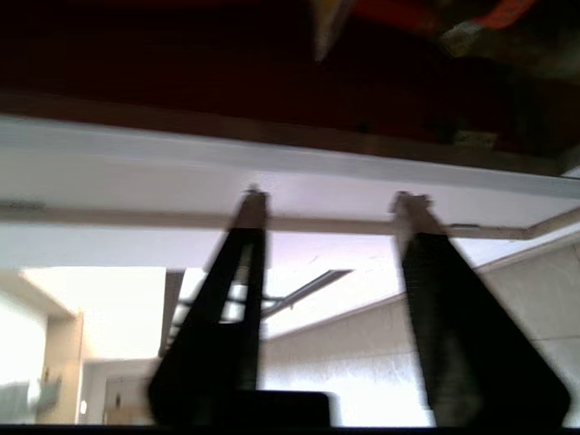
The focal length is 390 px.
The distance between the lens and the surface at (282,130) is 10.4in.
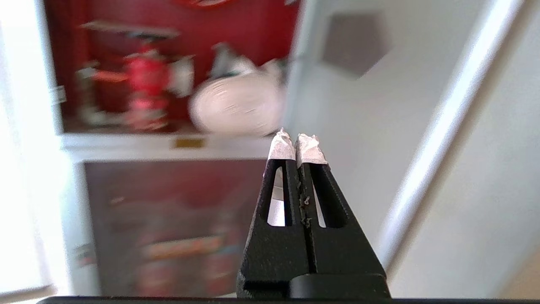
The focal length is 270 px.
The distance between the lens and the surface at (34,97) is 30.1in.
